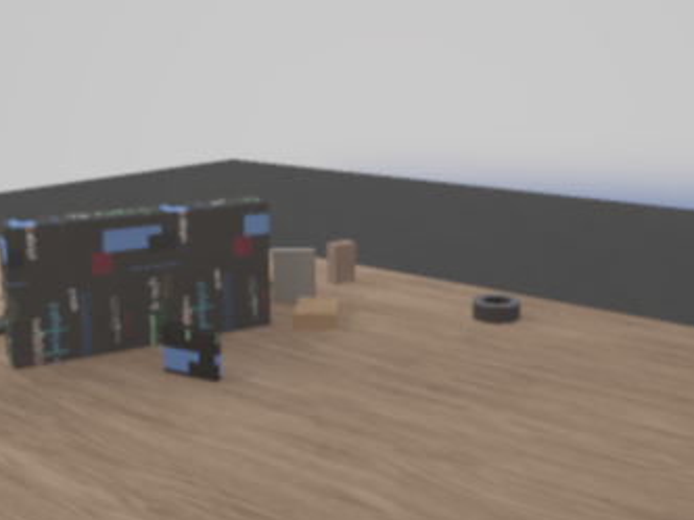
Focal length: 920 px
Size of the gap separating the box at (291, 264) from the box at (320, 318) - 1.3 inches
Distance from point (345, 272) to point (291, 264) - 4.5 inches
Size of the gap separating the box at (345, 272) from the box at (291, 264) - 2.9 inches
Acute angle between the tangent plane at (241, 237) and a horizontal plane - 90°
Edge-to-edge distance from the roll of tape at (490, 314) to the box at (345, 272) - 7.6 inches
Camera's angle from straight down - 76°
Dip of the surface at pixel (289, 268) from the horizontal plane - 90°
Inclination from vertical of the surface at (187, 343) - 0°
